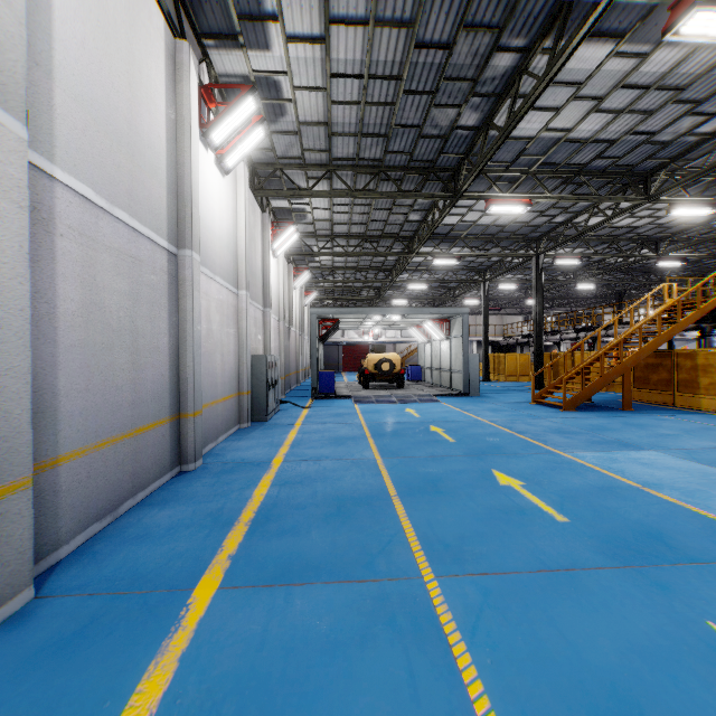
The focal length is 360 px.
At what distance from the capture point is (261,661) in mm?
2465

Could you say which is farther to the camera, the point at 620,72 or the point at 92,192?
the point at 620,72

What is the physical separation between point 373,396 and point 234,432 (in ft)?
27.7

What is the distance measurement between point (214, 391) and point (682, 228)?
2619 centimetres

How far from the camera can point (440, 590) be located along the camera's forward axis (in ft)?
10.5

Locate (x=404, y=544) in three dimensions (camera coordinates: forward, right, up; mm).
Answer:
(3984, 517, -2073)

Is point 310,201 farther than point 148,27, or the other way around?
point 310,201

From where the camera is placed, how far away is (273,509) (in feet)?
16.2

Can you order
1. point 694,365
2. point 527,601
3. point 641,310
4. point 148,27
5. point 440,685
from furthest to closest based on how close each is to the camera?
point 641,310 > point 694,365 > point 148,27 > point 527,601 > point 440,685

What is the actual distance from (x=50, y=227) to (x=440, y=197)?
1245 centimetres

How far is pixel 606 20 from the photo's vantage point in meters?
7.62

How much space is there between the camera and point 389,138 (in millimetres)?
11508

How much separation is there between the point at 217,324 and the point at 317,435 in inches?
150

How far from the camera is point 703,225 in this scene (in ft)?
63.3

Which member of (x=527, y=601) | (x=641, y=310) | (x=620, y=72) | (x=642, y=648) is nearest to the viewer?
(x=642, y=648)

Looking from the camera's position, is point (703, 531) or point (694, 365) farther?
point (694, 365)

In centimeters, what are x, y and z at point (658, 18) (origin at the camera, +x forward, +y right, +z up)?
(758, 636, 719)

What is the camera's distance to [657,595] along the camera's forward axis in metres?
3.09

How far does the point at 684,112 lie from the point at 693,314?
7.04 m

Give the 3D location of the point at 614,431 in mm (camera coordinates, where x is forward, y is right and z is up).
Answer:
(9688, 6948, -1983)

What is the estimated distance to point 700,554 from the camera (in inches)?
146

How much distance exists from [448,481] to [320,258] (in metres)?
22.3

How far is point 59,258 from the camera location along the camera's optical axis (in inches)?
149
